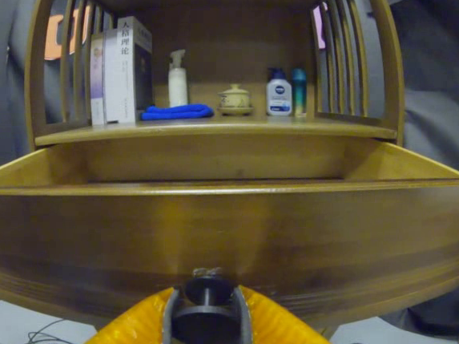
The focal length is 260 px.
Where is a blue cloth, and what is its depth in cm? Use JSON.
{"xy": [194, 110], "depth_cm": 50.5}
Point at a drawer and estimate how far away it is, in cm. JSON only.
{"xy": [336, 222], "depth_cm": 13.7}
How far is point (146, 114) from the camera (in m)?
0.506
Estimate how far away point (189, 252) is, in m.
0.142
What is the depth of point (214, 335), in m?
0.105
